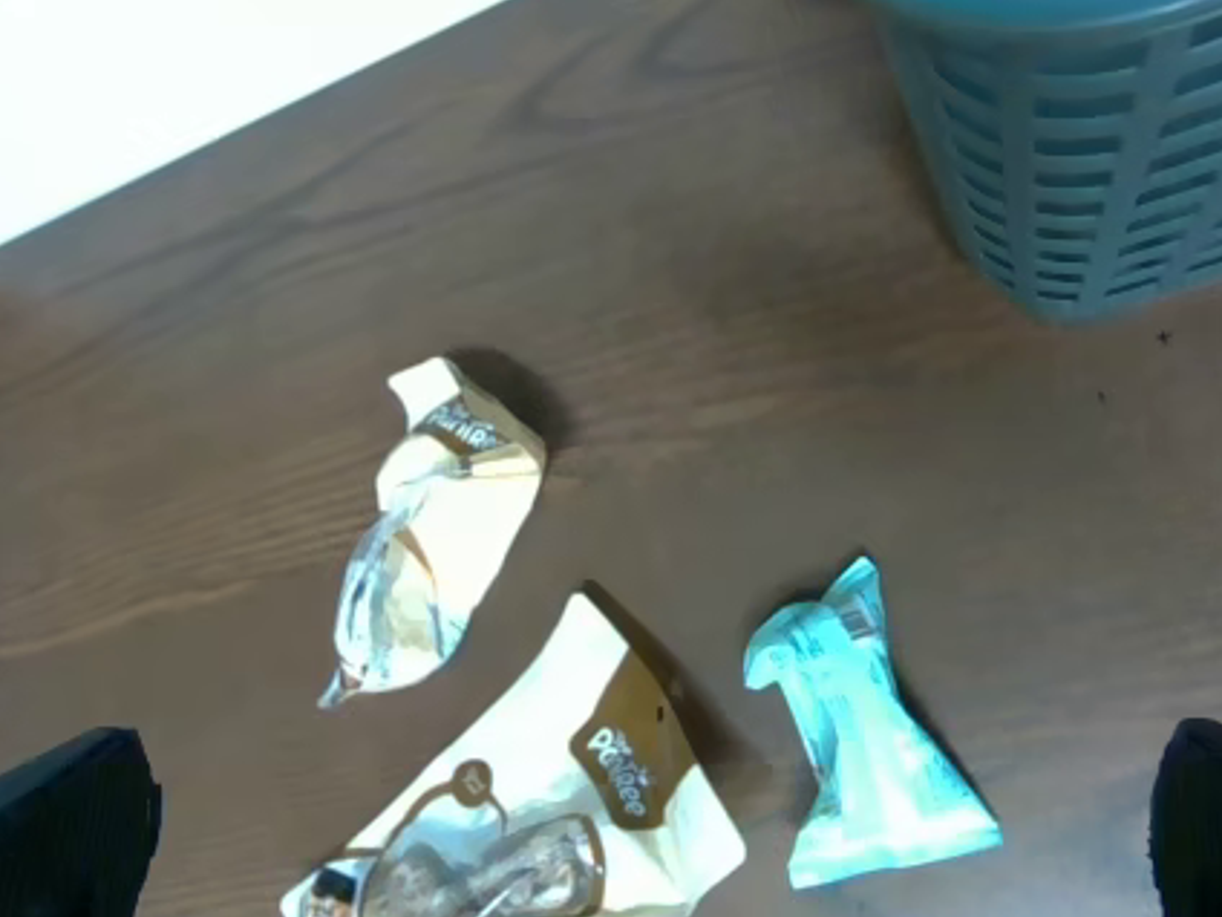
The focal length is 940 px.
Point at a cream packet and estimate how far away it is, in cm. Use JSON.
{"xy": [462, 468], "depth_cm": 48.1}
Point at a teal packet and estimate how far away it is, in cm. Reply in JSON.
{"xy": [897, 814], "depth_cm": 37.4}
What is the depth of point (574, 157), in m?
0.57
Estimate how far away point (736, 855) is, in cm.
37.2
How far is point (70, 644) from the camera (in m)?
0.61
